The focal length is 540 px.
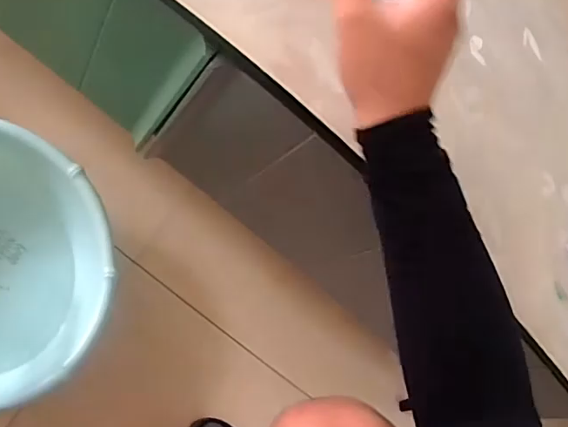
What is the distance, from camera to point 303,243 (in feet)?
2.342

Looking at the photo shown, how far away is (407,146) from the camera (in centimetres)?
35.8

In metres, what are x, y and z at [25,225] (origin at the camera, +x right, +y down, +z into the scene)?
(-0.332, 0.016, 0.636)

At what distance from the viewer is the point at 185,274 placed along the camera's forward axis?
2.444 ft

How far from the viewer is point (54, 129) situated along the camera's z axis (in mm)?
686

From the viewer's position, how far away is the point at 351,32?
1.025 ft

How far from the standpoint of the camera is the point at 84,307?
0.599 meters

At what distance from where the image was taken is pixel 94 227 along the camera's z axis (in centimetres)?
58.8

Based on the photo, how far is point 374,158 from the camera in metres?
0.365

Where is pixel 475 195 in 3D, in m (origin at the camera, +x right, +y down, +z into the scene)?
(0.180, -0.016, 0.478)

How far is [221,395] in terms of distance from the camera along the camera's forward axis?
0.713 metres
